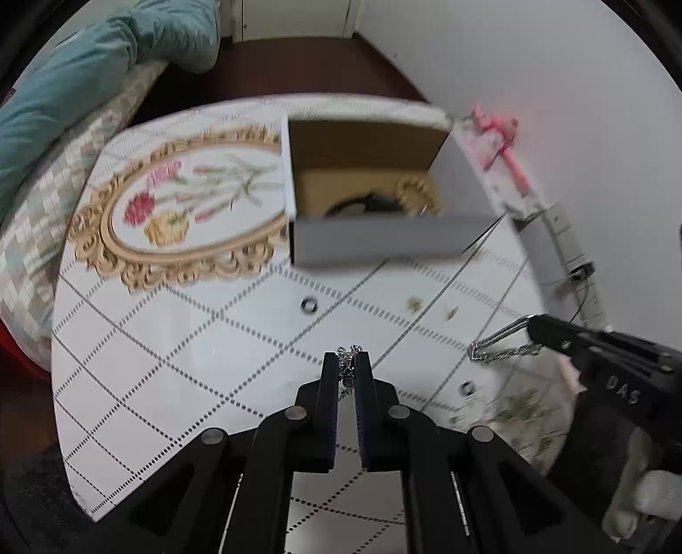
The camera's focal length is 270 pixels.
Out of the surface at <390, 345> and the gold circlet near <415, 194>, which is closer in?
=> The surface at <390, 345>.
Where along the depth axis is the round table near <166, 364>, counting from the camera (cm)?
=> 17.7 cm.
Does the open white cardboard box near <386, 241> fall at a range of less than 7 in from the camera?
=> No.
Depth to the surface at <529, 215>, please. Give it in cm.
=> 68.1 cm.
